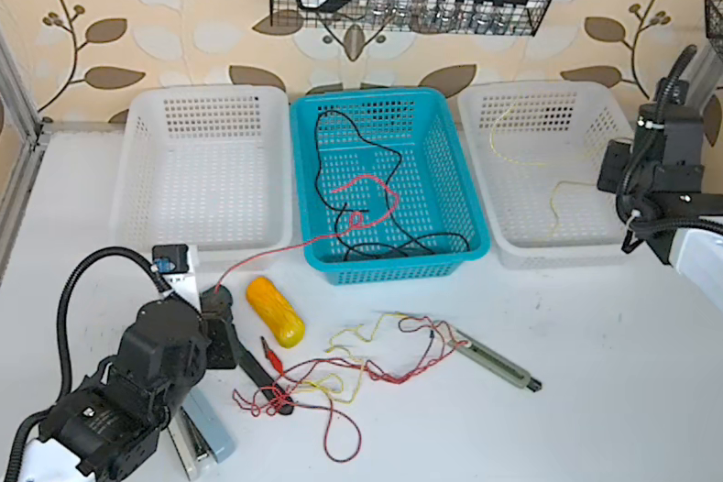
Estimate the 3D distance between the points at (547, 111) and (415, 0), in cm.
40.4
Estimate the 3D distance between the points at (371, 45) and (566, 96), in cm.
34.9
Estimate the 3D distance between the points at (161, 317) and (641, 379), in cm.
69.1
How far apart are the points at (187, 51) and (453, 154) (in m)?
0.473
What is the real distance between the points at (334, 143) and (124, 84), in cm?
38.5
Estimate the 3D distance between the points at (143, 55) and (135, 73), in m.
0.048
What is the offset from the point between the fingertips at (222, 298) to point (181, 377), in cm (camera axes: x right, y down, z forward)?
-1.3, 4.4, -18.9
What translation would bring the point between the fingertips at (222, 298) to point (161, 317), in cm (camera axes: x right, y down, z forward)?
-2.8, -1.4, -20.5
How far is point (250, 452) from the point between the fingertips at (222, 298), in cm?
21.3
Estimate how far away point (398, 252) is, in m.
1.052
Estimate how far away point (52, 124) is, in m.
1.270
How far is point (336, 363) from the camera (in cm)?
93.3
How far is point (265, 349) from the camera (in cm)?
94.7
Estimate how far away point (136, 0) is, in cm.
106.0
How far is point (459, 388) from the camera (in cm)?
91.6
